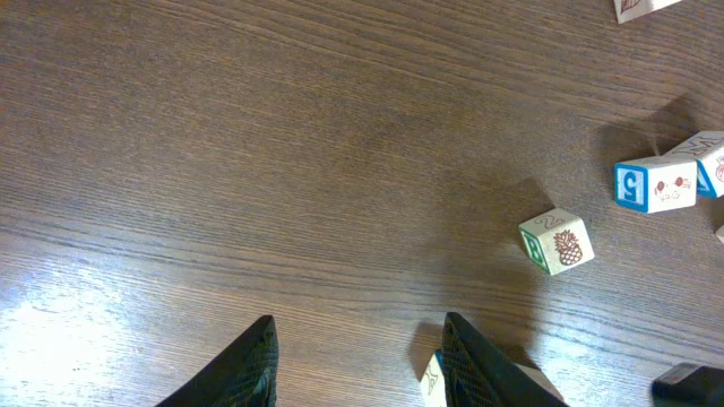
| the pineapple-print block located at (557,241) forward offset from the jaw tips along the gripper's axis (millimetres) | 129 |
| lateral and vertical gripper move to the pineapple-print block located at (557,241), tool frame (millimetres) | 125 to the right / 52 down |
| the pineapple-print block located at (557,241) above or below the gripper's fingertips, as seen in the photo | above |
